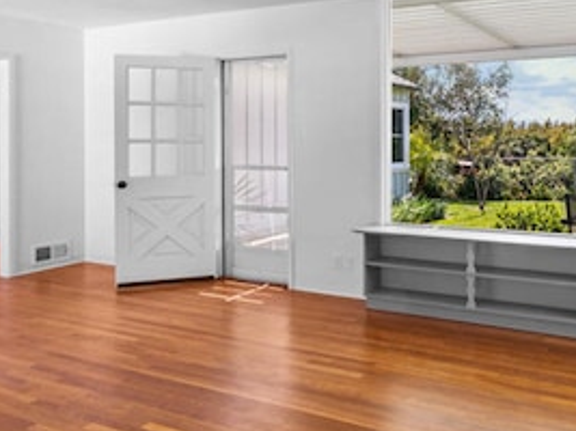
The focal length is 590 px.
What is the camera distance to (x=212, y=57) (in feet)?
20.0

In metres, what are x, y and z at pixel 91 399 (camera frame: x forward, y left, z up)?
(3.58, 0.94, -0.92)

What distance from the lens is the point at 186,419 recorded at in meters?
3.23

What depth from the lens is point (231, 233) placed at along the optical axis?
634cm

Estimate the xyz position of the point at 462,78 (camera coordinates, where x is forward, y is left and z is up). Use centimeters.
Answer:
(554, -172, 135)

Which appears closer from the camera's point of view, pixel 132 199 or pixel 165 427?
pixel 165 427

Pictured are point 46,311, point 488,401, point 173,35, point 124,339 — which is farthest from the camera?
point 173,35

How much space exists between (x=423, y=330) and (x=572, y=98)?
97.3 inches

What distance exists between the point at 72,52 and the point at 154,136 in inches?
66.6

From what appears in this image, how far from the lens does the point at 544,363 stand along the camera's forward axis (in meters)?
3.48

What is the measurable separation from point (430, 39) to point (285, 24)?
1433 millimetres

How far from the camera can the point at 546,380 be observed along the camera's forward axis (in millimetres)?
3231

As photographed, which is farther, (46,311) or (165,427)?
(46,311)

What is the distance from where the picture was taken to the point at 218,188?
6.28 metres

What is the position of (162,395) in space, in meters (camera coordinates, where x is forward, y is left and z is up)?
(3.56, 0.60, -0.93)

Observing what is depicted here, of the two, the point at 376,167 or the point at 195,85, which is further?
the point at 195,85

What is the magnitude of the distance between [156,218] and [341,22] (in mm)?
2577

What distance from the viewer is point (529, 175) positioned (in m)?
5.19

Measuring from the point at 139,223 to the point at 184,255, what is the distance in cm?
51

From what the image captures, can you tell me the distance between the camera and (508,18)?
189 inches

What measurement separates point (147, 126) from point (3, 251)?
1.89 metres

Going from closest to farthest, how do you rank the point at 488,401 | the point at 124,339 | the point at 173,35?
the point at 488,401 < the point at 124,339 < the point at 173,35

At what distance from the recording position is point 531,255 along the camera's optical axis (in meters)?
4.28
